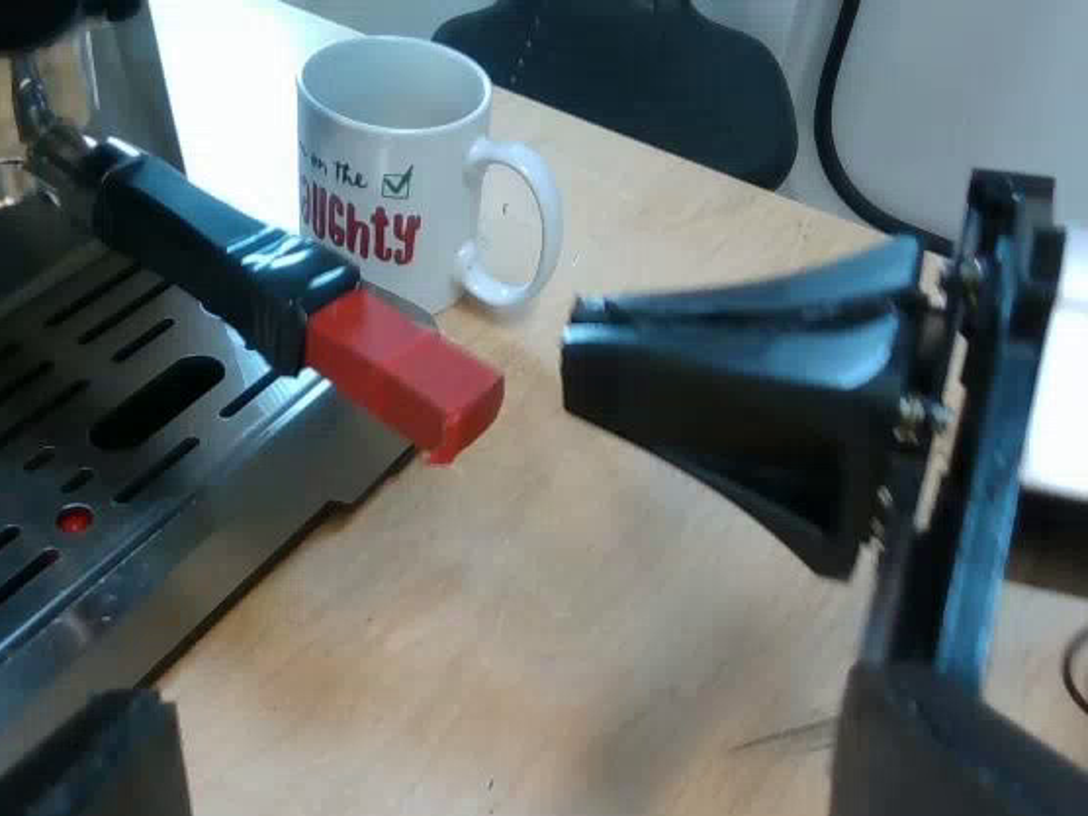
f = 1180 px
To reach the stainless-steel espresso machine at <77, 460>, does the white mug need to go left or right, judging by the image?

Left.

Quick check: is the white mug narrow enough for fingers that open to 20cm?

Yes.

The white mug is where the slotted drip tray at <34, 460> has to end up. Which way does it move, left or right?

Right.

In the image, going from the white mug to the stainless-steel espresso machine at <77, 460>, is the direction up or down?

Down.

When the slotted drip tray at <34, 460> is moved to the white mug, is the motion up or down in the image?

Up.

